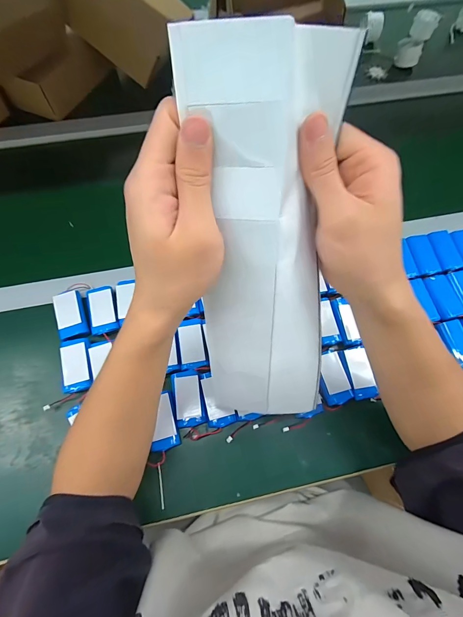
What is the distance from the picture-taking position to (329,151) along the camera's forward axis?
18.6 centimetres

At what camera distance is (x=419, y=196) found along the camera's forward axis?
1374 millimetres

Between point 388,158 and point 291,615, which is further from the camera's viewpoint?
point 291,615

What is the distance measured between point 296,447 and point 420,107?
136.8cm

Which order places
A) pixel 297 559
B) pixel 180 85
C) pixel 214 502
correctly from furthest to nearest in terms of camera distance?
pixel 214 502 > pixel 297 559 > pixel 180 85

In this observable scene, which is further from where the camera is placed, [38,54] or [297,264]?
[38,54]

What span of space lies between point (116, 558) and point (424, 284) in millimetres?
489

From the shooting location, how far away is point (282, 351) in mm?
266

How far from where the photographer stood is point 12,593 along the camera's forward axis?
0.781 ft

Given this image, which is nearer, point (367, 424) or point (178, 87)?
point (178, 87)

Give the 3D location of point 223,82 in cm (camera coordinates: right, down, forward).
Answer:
(-0.4, -11.8, 16.1)

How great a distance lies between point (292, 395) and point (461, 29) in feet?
3.314

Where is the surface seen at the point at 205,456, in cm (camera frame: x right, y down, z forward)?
(-3.1, 18.1, 37.6)

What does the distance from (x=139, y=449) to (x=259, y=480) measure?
0.164 m

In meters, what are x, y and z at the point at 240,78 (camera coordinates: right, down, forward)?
(0.004, -0.120, 0.161)

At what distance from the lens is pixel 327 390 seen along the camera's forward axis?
393 millimetres

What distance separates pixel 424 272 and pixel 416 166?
1140 mm

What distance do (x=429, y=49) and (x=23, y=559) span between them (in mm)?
1224

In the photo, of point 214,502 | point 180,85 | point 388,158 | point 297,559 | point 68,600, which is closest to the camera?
point 180,85

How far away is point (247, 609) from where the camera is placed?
23.4 centimetres

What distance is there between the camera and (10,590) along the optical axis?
0.240m

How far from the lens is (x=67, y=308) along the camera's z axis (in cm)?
41.8

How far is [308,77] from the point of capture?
0.166 metres
